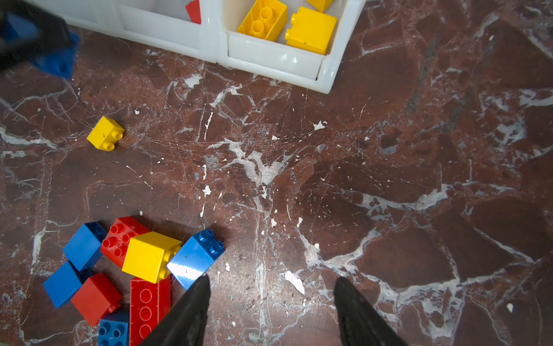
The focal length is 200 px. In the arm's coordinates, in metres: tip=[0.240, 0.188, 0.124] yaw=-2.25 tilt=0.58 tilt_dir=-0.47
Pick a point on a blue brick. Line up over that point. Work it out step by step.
Blue brick: at (202, 249)
Where the gripper would land: (282, 235)
Gap right in the picture ≈ -0.074 m
Gap up in the picture ≈ -0.007 m
Picture right, in the arm's axes = (cos(yaw), sin(yaw)) = (cos(-2.25), sin(-2.25)) = (-0.628, -0.778)
Picture up, in the arm's axes = (-sin(yaw), cos(yaw)) = (0.778, -0.628)
Move = gap right · picture right + gap up · picture up = -0.074 · (-0.628, -0.778) + (-0.007) · (0.778, -0.628) = (0.041, 0.062) m
New position = tip + move = (0.240, 0.188) + (0.041, 0.062) = (0.281, 0.250) m
Length of the move = √(0.041² + 0.062²) = 0.074 m
Lined up before moving (within 0.02 m)? 0.074 ≥ 0.02, so no
